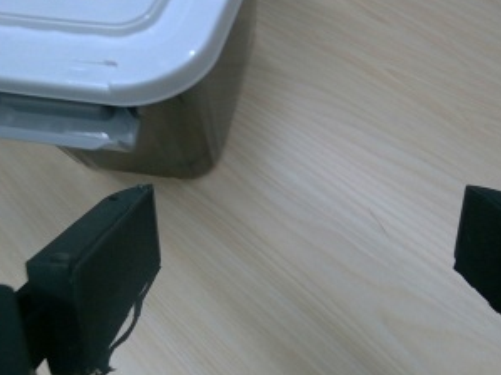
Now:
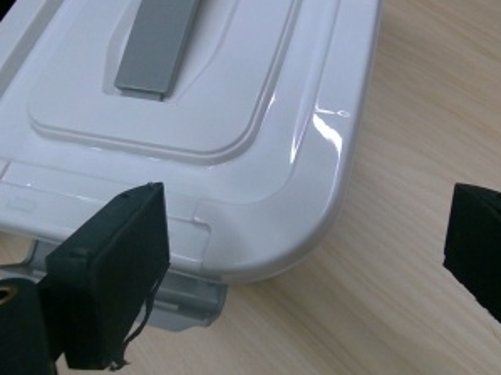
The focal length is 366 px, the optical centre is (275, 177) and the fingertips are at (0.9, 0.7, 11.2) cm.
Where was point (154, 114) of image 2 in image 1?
[82, 3]
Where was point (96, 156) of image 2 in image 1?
[35, 34]
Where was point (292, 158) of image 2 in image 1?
[181, 21]
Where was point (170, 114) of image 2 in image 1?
[94, 3]
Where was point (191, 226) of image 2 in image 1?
[104, 65]
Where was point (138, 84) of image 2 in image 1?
out of view
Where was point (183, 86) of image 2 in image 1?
out of view
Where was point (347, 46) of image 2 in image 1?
out of view
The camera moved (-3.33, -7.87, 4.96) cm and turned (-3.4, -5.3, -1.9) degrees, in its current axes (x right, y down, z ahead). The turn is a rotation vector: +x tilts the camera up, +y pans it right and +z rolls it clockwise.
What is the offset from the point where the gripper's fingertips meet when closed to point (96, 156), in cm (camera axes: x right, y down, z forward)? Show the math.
Match in image 1: (35, 34)
Lens distortion: small
With the camera's turn undone = (35, 34) rotated by (3.4, 5.3, 1.9) degrees = (80, 10)
Parallax in y = 10 - 156 = -146 px
Pixels from centre = 10 - 177 = -167 px
Depth = (focal length * move down - pixels from centre * move ahead) / parallax = (366 * (-7.87) - (-167) * 4.96) / (-146) = (-2880.42 - (-828.32)) / (-146) = -2052.1 / (-146) = 14.1 cm
Right of the camera = (x - centre x) * depth / focal length = (96 - 275) * 14.1 / 366 = -6.9 cm
Down from the camera = (y - centre y) * depth / focal length = (156 - 177) * 14.1 / 366 = -0.8 cm
Offset = (right, down, depth) - fingertips = (-6.9, -0.8, 14.1) - (0.9, 0.7, 11.2) = (-7.8, -1.5, 2.9) cm
Is that point where the fingertips would close? no
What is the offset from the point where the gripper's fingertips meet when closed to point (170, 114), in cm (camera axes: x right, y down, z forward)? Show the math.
Match in image 1: (94, 3)
Lens distortion: small
With the camera's turn undone = (94, 3) rotated by (3.4, 5.3, 1.9) degrees = (136, -22)
Parallax in y = -22 - 114 = -136 px
Pixels from centre = -22 - 177 = -199 px
Depth = (focal length * move down - pixels from centre * move ahead) / parallax = (366 * (-7.87) - (-199) * 4.96) / (-136) = (-2880.42 - (-987.04)) / (-136) = -1893.38 / (-136) = 13.9 cm
Right of the camera = (x - centre x) * depth / focal length = (170 - 275) * 13.9 / 366 = -4.0 cm
Down from the camera = (y - centre y) * depth / focal length = (114 - 177) * 13.9 / 366 = -2.4 cm
Offset = (right, down, depth) - fingertips = (-4.0, -2.4, 13.9) - (0.9, 0.7, 11.2) = (-4.9, -3.1, 2.7) cm
Is that point where the fingertips would close? no
